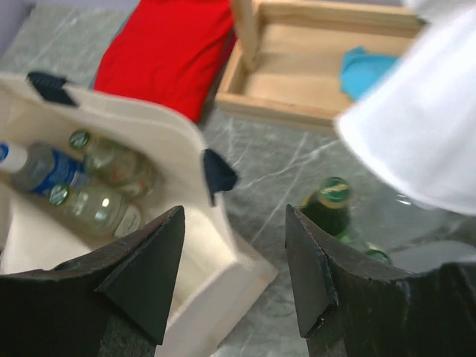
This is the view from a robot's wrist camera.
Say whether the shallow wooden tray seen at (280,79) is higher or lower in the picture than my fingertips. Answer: higher
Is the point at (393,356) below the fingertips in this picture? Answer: yes
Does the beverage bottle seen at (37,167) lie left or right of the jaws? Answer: left
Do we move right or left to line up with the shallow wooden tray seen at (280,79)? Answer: right
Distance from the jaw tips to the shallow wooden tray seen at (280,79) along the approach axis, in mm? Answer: 395 mm
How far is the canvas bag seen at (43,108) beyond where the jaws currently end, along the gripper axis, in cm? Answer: 17.2 cm
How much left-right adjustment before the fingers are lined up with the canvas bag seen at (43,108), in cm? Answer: 21.0 cm left
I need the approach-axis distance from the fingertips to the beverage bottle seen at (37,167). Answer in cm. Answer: 14.2 cm
